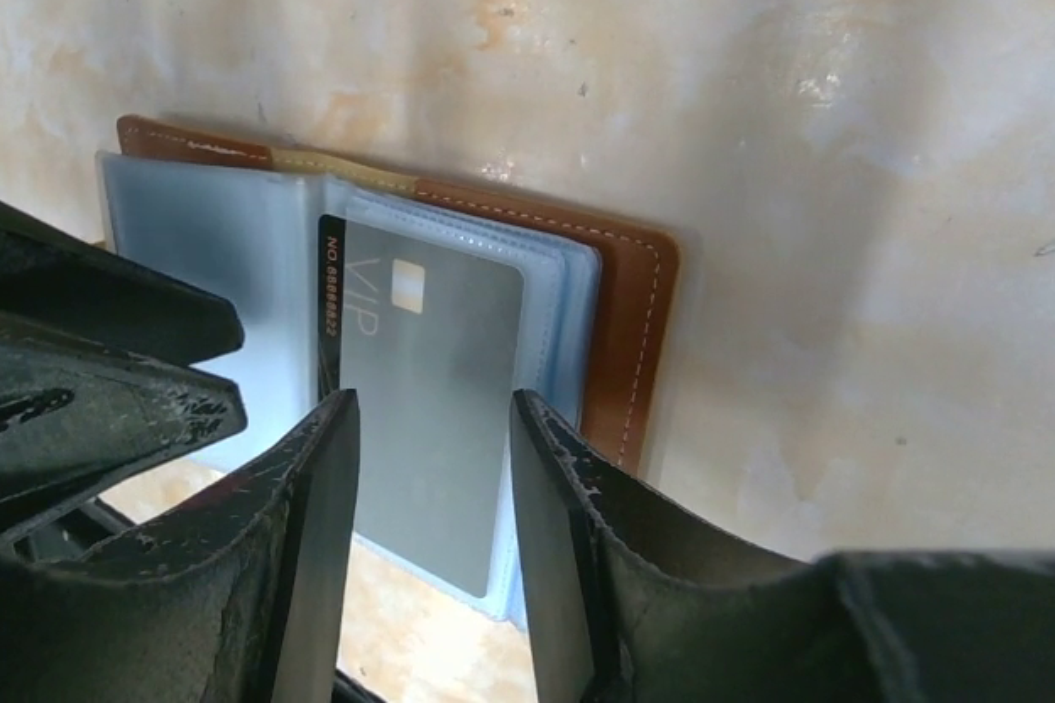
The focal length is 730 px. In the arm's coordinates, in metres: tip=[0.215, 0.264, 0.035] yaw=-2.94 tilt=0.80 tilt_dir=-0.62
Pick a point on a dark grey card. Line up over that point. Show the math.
Dark grey card: at (420, 335)
Going straight down, the gripper lands at: (468, 382)
Offset right in the image: about -0.013 m
Offset up in the image: about 0.009 m
Image right, in the arm's axes = (cos(yaw), sin(yaw)) = (cos(-2.94), sin(-2.94)) = (-0.980, -0.200)
Image up, in the arm's axes = (-sin(yaw), cos(yaw)) = (0.200, -0.980)
Move = offset right * image right + offset up * image up = -0.013 * (-0.980, -0.200) + 0.009 * (0.200, -0.980) = (0.015, -0.006) m
New position = tip + move = (0.215, 0.264) + (0.015, -0.006) = (0.230, 0.258) m
Distance to move = sqrt(0.015^2 + (-0.006)^2) = 0.016 m
Already lined up (within 0.02 m)? 0.016 < 0.02, so yes
